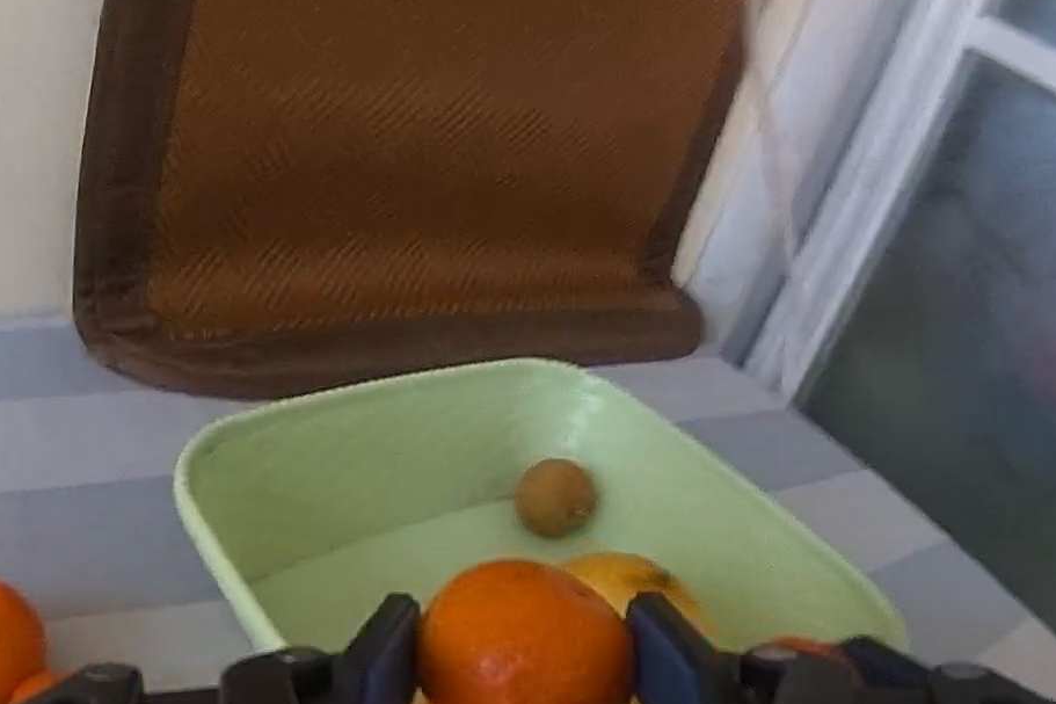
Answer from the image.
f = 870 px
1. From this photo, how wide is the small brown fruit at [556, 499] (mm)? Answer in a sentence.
A gripper closing on the small brown fruit at [556, 499] needs an opening of about 31 mm.
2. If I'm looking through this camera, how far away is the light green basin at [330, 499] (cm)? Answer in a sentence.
Measured from the camera, the light green basin at [330, 499] is 27.2 cm away.
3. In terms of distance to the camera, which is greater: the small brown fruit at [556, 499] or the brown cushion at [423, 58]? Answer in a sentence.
Between the brown cushion at [423, 58] and the small brown fruit at [556, 499], the one that lies farther from the camera is the brown cushion.
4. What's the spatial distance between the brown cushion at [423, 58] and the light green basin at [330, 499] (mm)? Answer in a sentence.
The actual distance between the brown cushion at [423, 58] and the light green basin at [330, 499] is close to 221 mm.
